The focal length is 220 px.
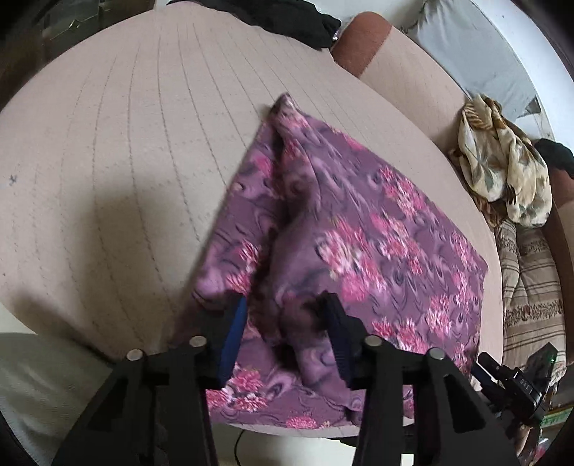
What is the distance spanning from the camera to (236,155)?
0.144 metres

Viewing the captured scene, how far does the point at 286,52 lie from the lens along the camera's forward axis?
29.3 centimetres

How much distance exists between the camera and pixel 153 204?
0.367 feet

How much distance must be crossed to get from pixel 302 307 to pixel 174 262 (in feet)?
0.246

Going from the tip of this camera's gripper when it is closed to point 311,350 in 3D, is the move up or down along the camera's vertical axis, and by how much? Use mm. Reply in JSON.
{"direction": "down", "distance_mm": 26}

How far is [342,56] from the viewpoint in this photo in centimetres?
38.6

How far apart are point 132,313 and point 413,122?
0.703 metres

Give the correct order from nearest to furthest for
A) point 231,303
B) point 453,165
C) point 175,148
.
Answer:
1. point 231,303
2. point 175,148
3. point 453,165

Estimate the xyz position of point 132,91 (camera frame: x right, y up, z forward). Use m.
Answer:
(-0.133, 0.131, 0.124)

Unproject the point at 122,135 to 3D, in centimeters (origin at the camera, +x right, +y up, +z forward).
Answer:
(-11.1, 7.3, 10.8)

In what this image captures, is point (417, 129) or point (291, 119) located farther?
point (417, 129)

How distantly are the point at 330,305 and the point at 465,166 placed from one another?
680 mm

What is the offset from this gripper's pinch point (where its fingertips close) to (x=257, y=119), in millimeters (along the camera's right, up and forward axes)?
(-24, 140, 39)

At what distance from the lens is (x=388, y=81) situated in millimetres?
409

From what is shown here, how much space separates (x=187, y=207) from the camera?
122mm

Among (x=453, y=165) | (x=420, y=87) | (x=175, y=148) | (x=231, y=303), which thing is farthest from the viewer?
(x=453, y=165)

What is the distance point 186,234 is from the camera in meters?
0.120

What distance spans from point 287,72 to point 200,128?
0.660ft

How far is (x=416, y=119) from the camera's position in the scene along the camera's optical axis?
47.3 cm

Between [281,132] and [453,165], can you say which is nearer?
[281,132]

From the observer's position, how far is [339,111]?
10.09 inches

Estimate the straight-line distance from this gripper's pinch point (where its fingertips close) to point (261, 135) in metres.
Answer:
0.128

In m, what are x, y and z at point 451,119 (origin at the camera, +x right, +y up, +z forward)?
(0.495, 0.363, 0.439)

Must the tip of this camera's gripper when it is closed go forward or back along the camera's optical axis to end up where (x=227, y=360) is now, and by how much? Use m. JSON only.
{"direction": "back", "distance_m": 0.056}

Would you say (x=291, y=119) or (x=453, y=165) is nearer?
(x=291, y=119)

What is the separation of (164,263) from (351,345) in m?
0.102

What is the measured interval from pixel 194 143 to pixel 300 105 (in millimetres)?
144
